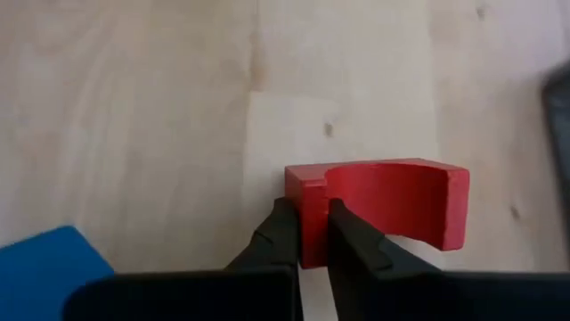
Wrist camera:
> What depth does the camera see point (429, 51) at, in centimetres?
14.7cm
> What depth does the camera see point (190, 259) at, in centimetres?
11.0cm
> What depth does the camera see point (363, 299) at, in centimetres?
6.2cm
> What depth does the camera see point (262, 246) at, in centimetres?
6.8cm
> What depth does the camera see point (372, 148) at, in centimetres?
13.1cm
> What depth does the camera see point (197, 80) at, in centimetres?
12.4cm
